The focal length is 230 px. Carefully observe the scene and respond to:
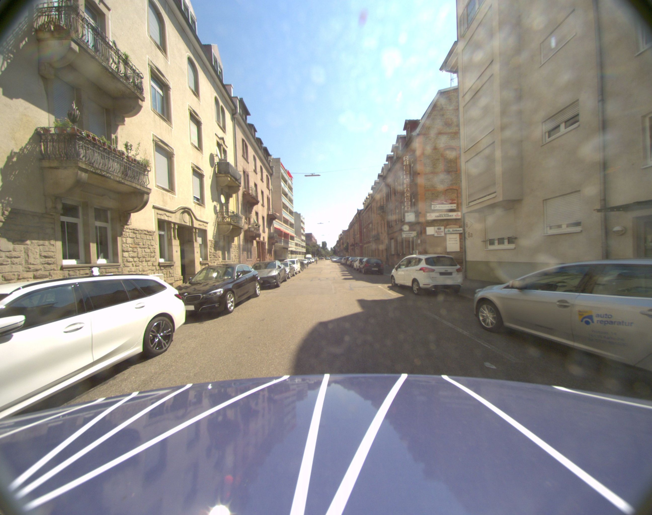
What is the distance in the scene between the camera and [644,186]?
5.53 meters

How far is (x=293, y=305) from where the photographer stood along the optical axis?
26.3 ft

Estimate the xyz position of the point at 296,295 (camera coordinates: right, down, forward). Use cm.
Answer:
(-135, 156, 1007)

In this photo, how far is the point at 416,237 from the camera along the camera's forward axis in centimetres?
2018

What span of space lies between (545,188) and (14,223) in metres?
15.6

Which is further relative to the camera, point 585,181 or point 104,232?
point 104,232

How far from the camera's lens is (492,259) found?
1092 cm

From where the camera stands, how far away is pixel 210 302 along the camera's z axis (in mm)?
6252

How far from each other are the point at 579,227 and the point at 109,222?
15886 mm

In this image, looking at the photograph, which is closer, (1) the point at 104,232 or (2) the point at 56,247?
(2) the point at 56,247

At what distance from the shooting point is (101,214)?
8.37m

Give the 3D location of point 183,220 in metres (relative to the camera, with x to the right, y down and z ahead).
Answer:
(-7.91, -2.18, 12.58)

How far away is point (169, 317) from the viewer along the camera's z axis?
431 cm

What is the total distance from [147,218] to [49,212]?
150 inches

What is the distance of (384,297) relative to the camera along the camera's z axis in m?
9.12

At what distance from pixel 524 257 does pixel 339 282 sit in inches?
356

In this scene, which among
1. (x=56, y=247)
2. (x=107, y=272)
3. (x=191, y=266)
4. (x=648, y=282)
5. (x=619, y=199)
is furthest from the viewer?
(x=191, y=266)

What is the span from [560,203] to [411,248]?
15280 mm

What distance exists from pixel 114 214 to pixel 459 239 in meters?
22.2

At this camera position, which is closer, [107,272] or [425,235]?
[107,272]

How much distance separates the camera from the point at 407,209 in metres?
20.2

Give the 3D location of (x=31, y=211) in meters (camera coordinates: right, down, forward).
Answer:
(-7.74, -1.27, 5.98)

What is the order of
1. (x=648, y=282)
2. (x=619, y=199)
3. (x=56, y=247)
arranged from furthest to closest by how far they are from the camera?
(x=56, y=247) → (x=619, y=199) → (x=648, y=282)
